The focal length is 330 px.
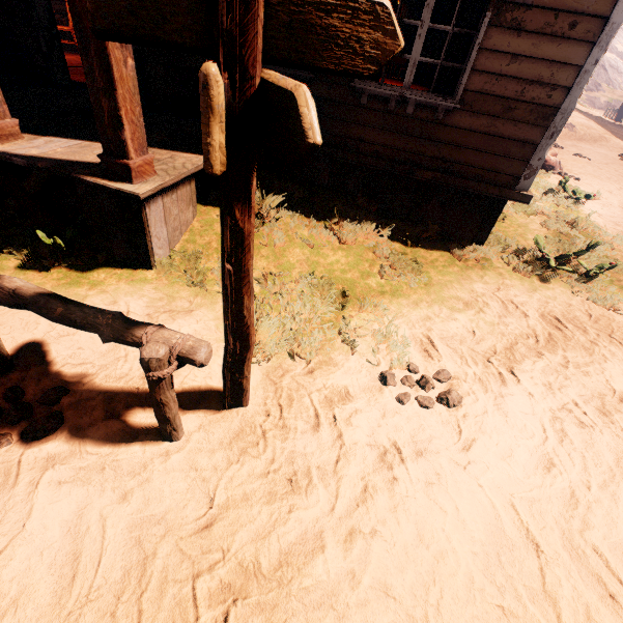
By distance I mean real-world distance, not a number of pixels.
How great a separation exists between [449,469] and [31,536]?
2680mm

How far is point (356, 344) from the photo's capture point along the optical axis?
10.9 feet

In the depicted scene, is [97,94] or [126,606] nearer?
[126,606]

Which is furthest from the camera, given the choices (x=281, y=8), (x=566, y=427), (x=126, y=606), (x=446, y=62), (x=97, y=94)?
(x=446, y=62)

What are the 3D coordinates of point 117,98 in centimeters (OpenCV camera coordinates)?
(-164, -180, 277)

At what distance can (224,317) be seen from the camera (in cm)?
198

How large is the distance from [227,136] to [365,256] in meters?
3.42

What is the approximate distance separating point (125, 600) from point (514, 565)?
2267 mm

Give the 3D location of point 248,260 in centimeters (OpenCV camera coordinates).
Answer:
(-34, -27, 176)

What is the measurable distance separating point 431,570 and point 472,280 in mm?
3672

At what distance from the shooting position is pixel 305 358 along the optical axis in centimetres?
311

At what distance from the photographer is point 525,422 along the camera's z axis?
9.65ft

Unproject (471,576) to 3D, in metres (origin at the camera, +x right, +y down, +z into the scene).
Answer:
(0.96, 1.60, 2.04)

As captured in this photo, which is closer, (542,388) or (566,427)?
(566,427)

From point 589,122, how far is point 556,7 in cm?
2060

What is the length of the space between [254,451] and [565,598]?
208cm

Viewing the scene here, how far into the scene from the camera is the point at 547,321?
422cm

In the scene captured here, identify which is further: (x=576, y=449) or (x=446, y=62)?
(x=446, y=62)

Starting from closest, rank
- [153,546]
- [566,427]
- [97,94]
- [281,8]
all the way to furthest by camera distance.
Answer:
[281,8], [153,546], [97,94], [566,427]

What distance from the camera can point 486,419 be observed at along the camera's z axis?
2.92 meters

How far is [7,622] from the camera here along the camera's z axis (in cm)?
160

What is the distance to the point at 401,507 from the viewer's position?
2.26m

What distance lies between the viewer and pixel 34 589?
5.56 ft
